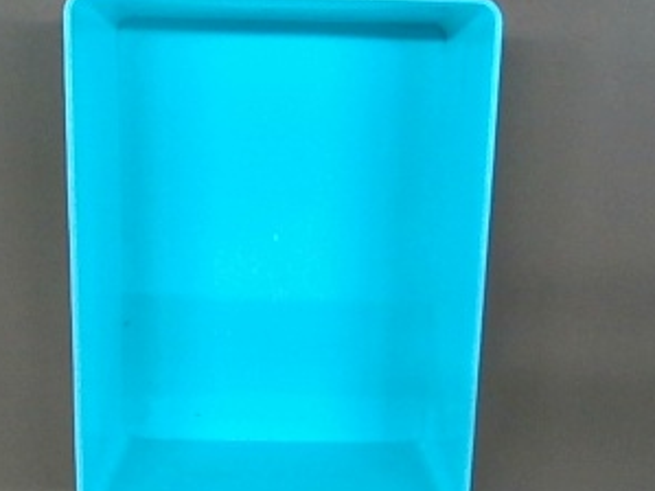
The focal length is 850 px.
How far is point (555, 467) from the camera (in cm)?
61.6
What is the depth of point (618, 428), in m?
0.611
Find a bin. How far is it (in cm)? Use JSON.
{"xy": [281, 1], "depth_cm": 48.4}
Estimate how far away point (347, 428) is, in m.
0.601
